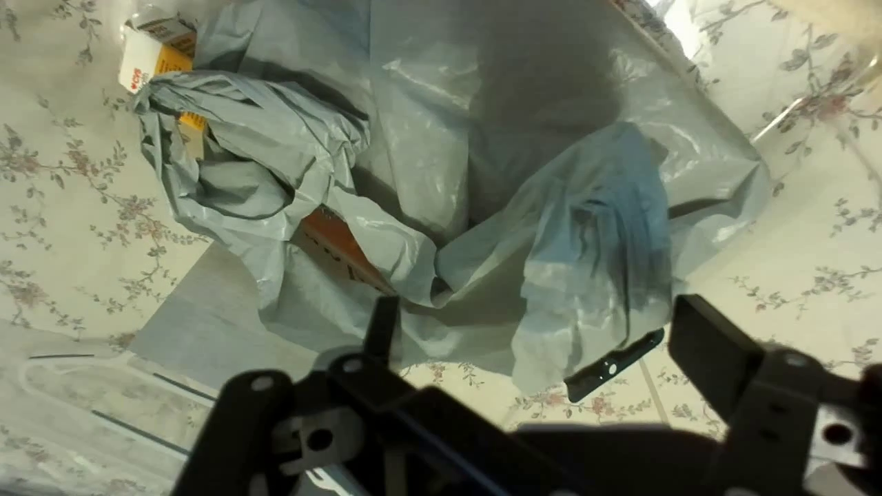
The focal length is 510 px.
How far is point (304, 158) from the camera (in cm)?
27.4
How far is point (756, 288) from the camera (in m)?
0.43
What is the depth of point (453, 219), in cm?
28.4
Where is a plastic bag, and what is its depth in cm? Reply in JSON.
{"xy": [405, 114], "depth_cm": 26.2}
